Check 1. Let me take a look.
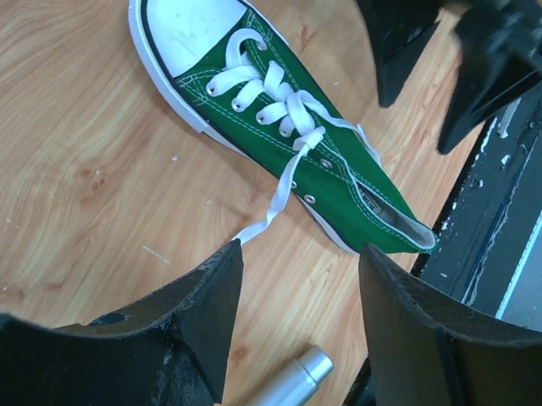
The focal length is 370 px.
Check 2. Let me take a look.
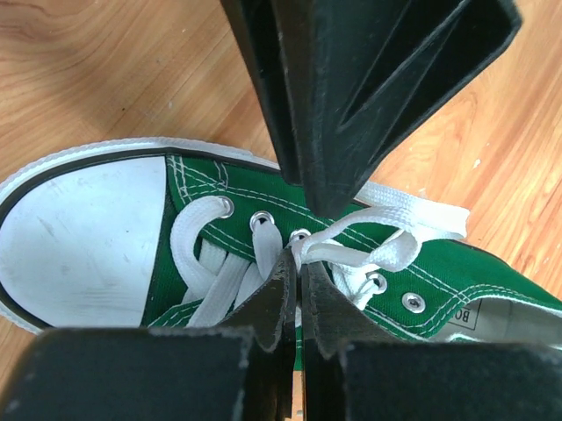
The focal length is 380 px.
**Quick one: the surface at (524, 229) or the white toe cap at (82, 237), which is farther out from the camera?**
For the white toe cap at (82, 237) versus the surface at (524, 229), the deeper object is the surface at (524, 229).

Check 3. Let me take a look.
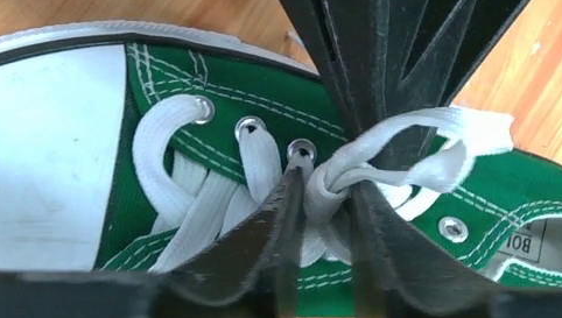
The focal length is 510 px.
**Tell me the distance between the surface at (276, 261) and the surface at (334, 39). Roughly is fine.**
A straight line from the surface at (276, 261) to the surface at (334, 39) would be 51 millimeters long.

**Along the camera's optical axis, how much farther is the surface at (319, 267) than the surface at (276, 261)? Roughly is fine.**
The camera's distance to the surface at (319, 267) is greater than its distance to the surface at (276, 261) by 57 millimeters.

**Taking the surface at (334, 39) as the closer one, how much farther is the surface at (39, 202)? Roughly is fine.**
The surface at (39, 202) sits deeper in the scene than the surface at (334, 39), by 23 millimeters.

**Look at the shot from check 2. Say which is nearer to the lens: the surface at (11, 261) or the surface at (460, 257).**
Of the surface at (460, 257) and the surface at (11, 261), the one nearer the lens is the surface at (11, 261).

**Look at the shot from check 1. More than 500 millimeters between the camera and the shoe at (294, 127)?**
No.

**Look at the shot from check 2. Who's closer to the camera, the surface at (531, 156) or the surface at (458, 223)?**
Comparing the surface at (531, 156) and the surface at (458, 223), the smaller distance from the camera belongs to the surface at (458, 223).

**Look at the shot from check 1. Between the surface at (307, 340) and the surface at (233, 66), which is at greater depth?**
Between the surface at (233, 66) and the surface at (307, 340), the one that lies farther from the camera is the surface at (307, 340).

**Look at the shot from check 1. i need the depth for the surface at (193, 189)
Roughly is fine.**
Judging by eye, the surface at (193, 189) is 279 millimeters from the camera.

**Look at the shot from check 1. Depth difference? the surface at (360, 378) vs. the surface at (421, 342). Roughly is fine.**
The surface at (360, 378) sits deeper in the scene than the surface at (421, 342), by 264 millimeters.

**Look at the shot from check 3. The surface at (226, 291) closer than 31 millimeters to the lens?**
No.

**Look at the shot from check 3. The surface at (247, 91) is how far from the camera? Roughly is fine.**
The distance between the lens and the surface at (247, 91) is 158 millimeters.

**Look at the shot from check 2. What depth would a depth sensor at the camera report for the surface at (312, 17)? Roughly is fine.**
Relative to the camera, the surface at (312, 17) sits at a depth of 77 millimeters.

